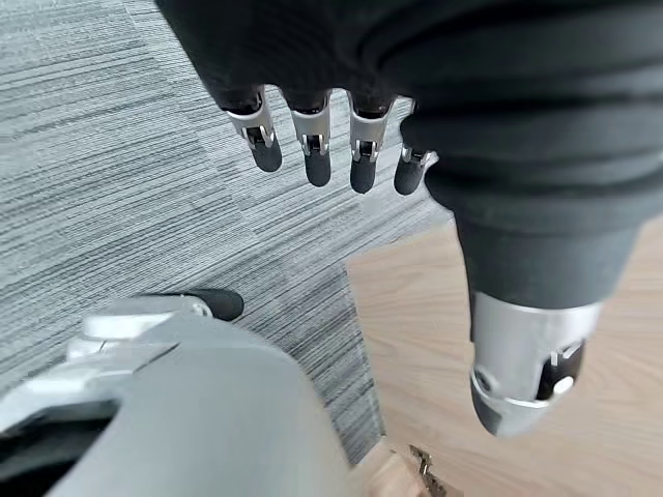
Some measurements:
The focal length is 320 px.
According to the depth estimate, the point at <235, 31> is 7 cm from the camera.
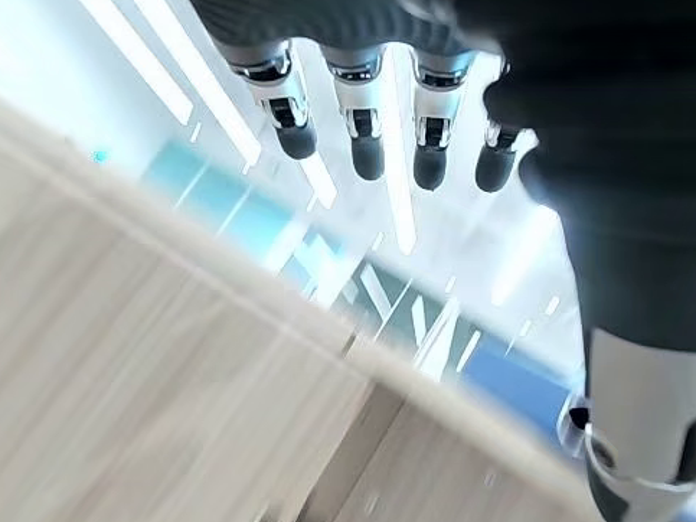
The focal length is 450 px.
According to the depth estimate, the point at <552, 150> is 6 cm from the camera.
